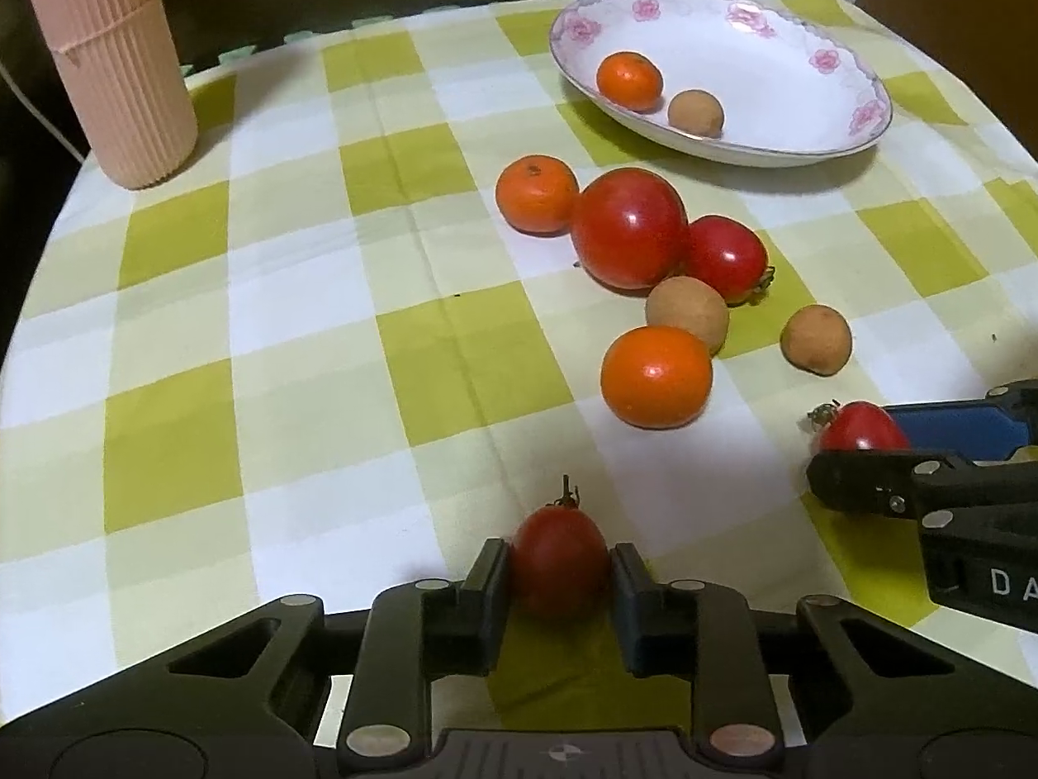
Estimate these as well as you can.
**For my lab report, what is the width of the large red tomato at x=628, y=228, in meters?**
0.041 meters.

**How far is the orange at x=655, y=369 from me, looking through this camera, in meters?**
0.179 meters.

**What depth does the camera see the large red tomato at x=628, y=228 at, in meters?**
0.201 meters.

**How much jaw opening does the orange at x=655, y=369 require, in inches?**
1.3 inches.

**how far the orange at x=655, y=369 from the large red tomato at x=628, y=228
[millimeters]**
54 millimeters.

